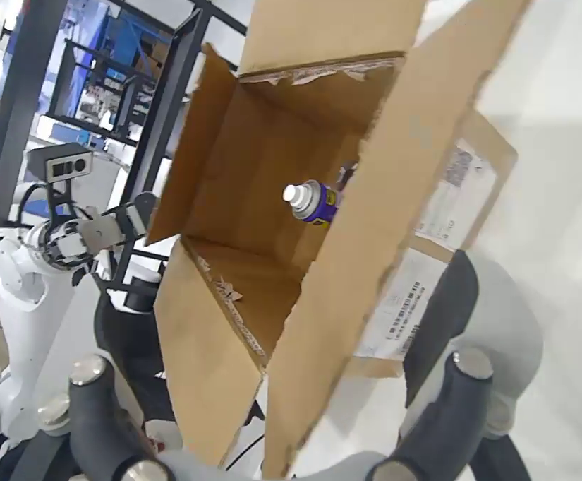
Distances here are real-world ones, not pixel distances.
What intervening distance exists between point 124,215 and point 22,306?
0.24 m

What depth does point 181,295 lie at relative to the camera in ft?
1.31

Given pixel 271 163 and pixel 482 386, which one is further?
pixel 271 163

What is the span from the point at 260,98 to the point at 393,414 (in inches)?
16.27

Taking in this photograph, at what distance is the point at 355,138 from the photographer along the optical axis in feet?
1.52

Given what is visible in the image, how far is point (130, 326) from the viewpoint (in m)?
1.03

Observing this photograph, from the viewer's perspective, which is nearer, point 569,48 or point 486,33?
point 486,33

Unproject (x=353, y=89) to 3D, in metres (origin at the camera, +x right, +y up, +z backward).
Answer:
(0.052, 0.127, -0.295)

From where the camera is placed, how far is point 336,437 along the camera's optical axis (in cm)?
38.3

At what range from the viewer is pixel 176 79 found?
0.86 m

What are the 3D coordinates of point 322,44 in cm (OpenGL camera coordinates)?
(2.5, 15.9, -28.0)

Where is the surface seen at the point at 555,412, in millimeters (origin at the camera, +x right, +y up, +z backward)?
(184, -121, -231)

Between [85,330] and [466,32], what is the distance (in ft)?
0.52

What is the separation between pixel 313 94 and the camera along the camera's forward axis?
1.179ft

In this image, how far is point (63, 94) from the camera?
150.5 centimetres

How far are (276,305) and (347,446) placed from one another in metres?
0.17

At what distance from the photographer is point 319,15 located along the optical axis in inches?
11.46

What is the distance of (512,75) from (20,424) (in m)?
0.84

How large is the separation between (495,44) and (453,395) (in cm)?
10.1

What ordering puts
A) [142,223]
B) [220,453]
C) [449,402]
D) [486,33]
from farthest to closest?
[142,223]
[220,453]
[486,33]
[449,402]

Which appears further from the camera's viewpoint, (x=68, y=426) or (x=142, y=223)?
(x=142, y=223)

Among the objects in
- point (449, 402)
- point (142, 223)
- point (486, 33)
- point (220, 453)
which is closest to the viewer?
point (449, 402)

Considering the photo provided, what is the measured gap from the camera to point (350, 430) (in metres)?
0.37
